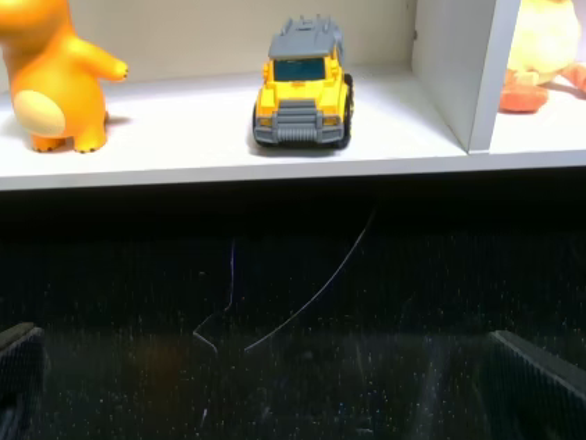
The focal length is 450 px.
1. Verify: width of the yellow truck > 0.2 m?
Nope.
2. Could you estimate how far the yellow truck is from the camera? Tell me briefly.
Looks like 0.293 m.
